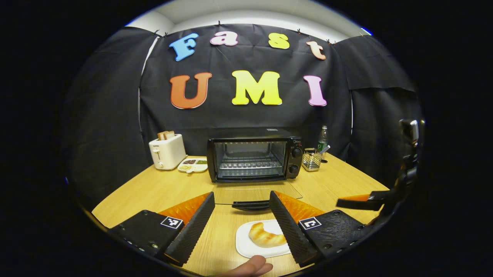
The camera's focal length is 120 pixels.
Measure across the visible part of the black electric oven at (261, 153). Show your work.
Real size ≈ 31.8 cm
Edge pixels: (206, 156), (302, 152)
Size in the image = √((302 - 206)² + (156 - 152)²) = 96 px
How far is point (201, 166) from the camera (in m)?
0.539
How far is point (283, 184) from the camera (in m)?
0.402
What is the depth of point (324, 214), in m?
0.065
